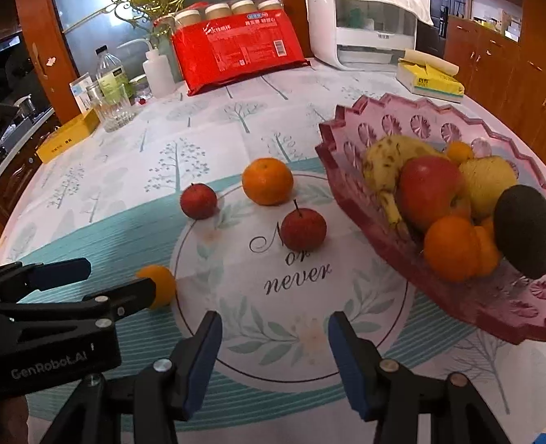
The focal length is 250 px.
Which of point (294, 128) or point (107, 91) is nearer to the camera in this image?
point (294, 128)

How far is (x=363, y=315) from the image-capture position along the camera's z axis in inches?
6.23

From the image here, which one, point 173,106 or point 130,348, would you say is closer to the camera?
point 130,348

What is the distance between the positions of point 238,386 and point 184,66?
1.810ft

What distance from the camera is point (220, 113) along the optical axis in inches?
15.05

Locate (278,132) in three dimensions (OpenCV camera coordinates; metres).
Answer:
(0.007, -0.120, 0.321)

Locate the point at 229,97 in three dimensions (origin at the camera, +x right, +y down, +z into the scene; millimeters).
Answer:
(-82, -242, 434)

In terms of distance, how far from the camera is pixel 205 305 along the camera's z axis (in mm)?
175

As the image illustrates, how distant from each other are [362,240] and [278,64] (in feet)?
1.589

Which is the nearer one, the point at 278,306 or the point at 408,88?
the point at 278,306

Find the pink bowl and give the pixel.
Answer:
[491, 297]

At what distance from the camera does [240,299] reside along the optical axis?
0.577 ft

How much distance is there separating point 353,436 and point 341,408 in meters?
0.022

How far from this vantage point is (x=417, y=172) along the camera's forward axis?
0.551 ft

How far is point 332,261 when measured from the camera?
189 millimetres

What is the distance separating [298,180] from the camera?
25.3 centimetres

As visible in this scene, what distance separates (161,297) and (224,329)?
0.052m

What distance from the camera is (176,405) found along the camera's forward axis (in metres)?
0.055
